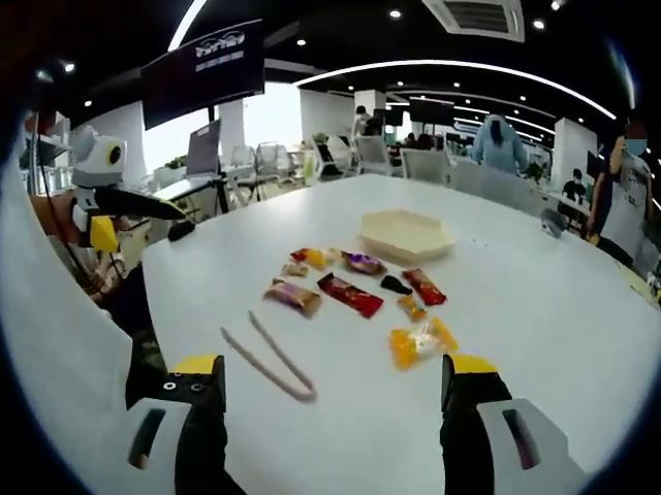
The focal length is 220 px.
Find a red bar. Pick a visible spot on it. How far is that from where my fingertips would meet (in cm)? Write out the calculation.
Where the fingertips would meet: pixel (352, 344), depth ~ 12.8 cm
Red bar: pixel (350, 294), depth ~ 29.4 cm
Forward = object depth - fingertip depth = 29.4 - 12.8 = 16.6 cm
Right of the fingertips ~ 1.0 cm
Down from the fingertips ~ -0.2 cm
Distance = sqrt(forward**2 + right**2 + down**2) = sqrt(16.6**2 + 1.0**2 + (-0.2)**2) = 16.6 cm
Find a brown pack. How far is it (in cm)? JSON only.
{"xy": [291, 297], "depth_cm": 28.6}
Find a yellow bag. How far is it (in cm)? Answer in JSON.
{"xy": [419, 340], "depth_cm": 21.6}
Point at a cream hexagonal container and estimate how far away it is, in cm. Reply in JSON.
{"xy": [407, 234], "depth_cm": 47.3}
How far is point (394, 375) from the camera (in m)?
0.197
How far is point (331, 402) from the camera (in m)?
0.174
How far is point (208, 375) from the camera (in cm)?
7.2
